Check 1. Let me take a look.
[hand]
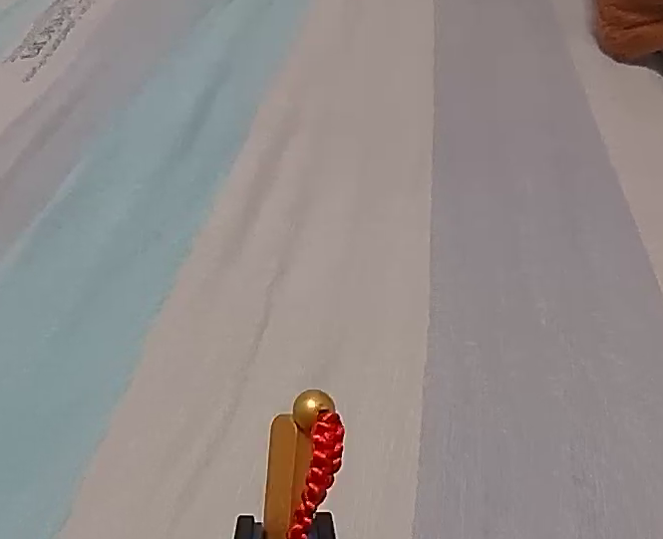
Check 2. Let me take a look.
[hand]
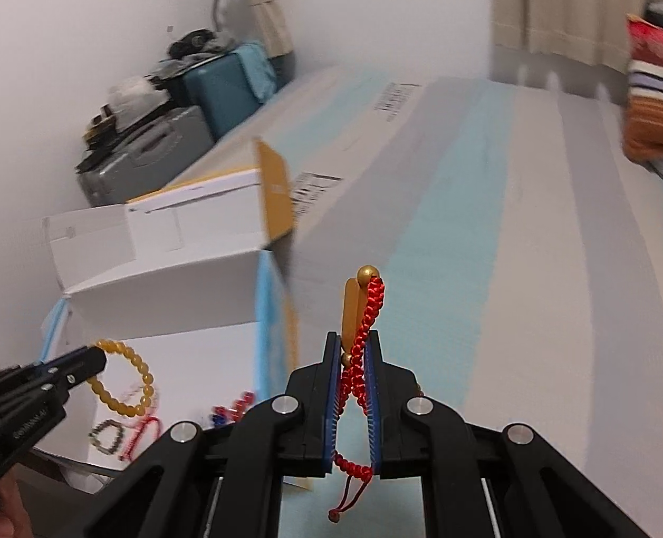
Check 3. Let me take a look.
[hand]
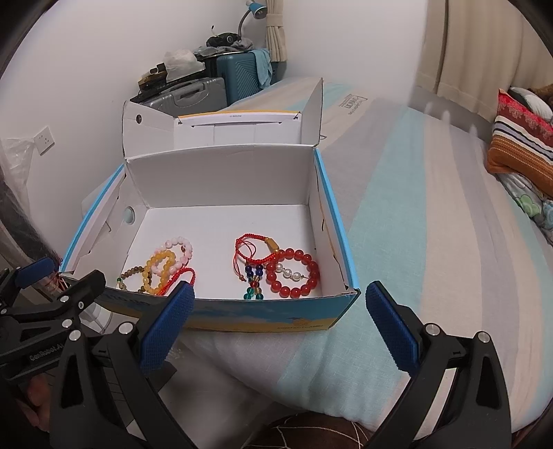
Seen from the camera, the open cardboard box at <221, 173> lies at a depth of 33.2 centimetres.
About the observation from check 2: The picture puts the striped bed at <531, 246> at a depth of 42.9 centimetres.
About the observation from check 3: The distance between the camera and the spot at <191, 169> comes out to 32.2 centimetres.
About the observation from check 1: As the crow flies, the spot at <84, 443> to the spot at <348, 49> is 49.1 centimetres.
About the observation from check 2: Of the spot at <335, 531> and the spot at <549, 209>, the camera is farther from the spot at <549, 209>.
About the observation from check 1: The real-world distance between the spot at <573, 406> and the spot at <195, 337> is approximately 20.0 centimetres.
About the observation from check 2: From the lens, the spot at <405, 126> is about 79.1 centimetres away.
